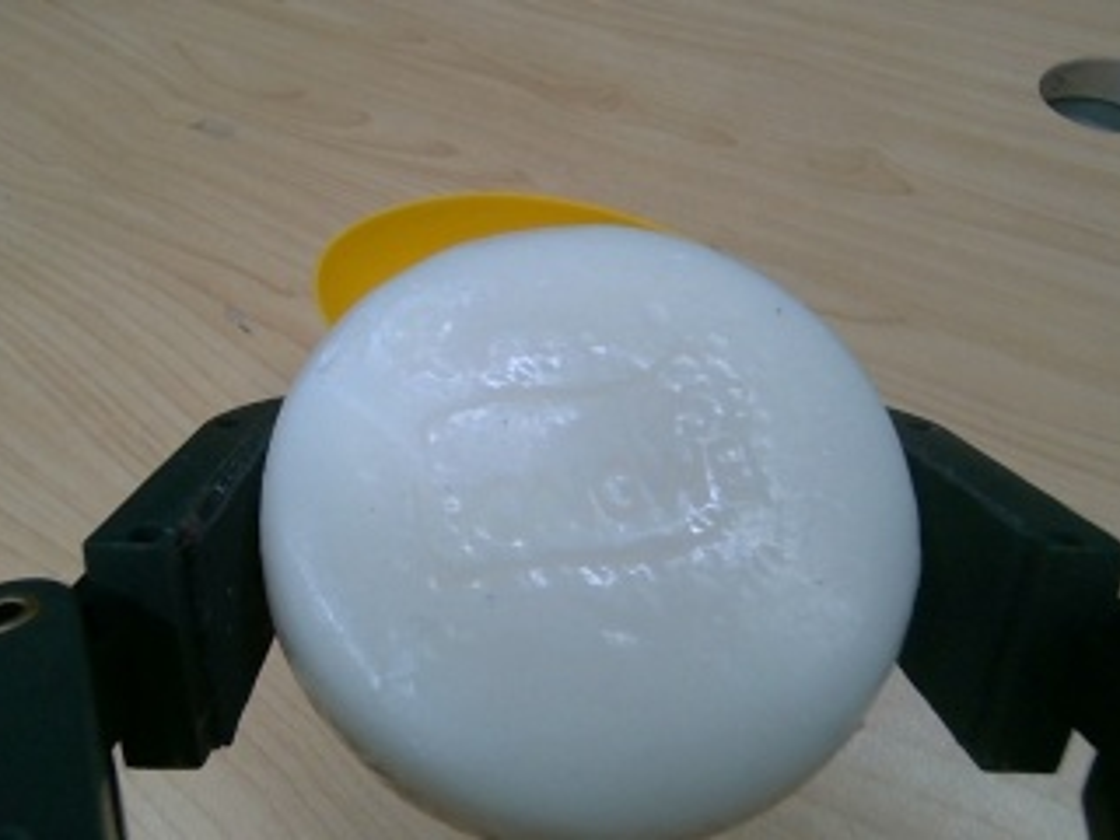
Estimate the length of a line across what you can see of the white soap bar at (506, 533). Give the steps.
Physical size ≈ 6.3 cm
Edges: (264, 533), (915, 533)
Apparent size = 915 − 264 = 651 px
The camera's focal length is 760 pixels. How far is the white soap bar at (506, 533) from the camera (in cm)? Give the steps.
Depth = focal length × physical size / apparent size = 760 × 6.3 / 651 = 7.4 cm
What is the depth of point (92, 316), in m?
0.282
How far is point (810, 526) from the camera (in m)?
0.070
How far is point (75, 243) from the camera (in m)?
0.308
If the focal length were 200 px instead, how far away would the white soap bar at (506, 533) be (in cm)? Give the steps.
Depth = focal length × physical size / apparent size = 200 × 6.3 / 651 = 1.9 cm
